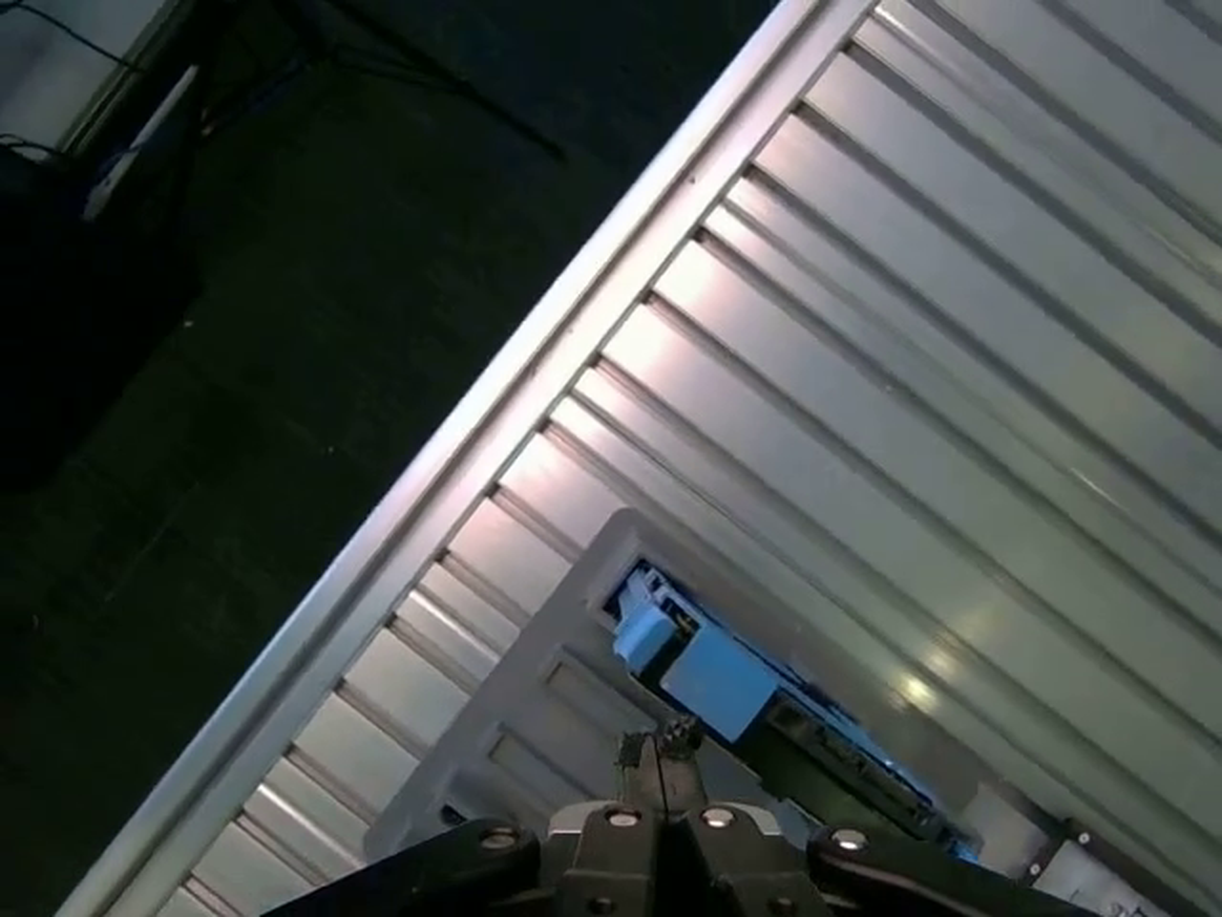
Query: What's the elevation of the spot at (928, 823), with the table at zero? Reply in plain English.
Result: It's 15.4 cm up.
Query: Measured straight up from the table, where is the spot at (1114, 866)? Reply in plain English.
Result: Its height is 3.7 cm.
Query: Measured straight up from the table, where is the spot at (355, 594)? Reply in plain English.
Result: Its height is 0.0 cm.
